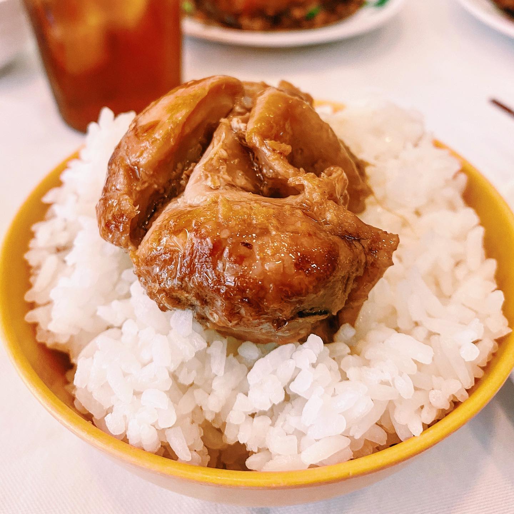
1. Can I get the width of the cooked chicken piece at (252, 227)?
6.2 cm
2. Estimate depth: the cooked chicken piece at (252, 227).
15.4 cm
